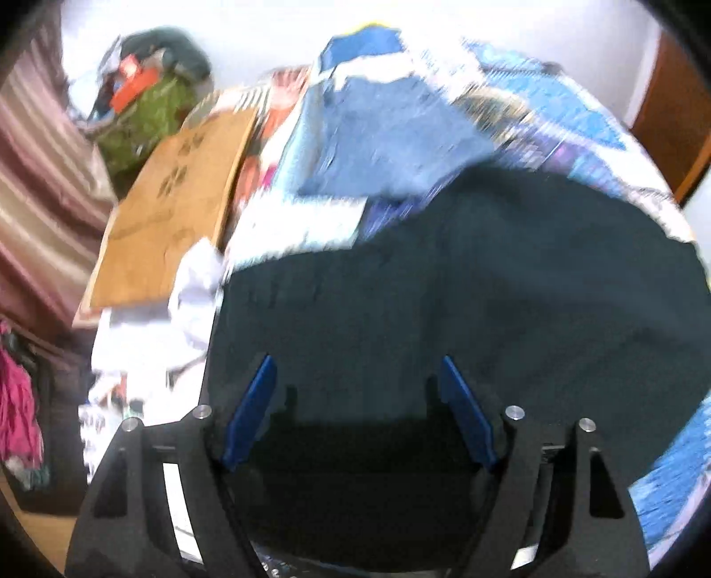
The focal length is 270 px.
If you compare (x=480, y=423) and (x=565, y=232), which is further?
(x=565, y=232)

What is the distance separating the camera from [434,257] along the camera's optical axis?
17.7cm

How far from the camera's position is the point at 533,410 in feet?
0.351

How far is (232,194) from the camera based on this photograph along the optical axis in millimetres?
413

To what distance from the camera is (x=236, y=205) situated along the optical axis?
0.427 m

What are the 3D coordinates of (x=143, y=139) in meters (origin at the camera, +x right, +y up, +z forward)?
(-1.020, 0.706, 0.860)

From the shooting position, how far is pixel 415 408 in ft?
0.429

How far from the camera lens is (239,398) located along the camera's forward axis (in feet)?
0.258

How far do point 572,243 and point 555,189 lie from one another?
51 millimetres

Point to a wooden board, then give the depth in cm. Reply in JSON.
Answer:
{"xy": [173, 214], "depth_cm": 38.8}

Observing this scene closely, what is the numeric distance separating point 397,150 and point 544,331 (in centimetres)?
29.1

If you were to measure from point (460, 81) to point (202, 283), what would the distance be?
1.940 feet

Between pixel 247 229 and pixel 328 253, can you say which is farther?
pixel 247 229

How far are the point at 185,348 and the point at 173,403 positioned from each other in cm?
12.1

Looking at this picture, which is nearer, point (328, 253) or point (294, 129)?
point (328, 253)

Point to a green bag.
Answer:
(147, 111)

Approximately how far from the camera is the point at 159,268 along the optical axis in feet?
1.127

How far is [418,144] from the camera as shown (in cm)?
32.1

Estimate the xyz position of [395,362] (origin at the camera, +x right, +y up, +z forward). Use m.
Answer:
(0.022, -0.042, 0.148)
